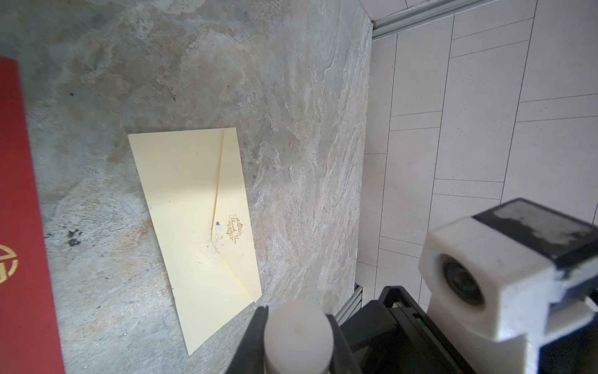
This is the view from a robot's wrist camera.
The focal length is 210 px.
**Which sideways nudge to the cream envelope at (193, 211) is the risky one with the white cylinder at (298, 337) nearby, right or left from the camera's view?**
Right.

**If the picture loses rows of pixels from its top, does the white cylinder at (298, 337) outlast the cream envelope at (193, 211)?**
Yes.

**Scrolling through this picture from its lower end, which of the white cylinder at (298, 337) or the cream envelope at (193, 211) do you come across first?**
The white cylinder.

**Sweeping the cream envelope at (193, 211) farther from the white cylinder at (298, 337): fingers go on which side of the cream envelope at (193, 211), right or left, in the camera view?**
Right.

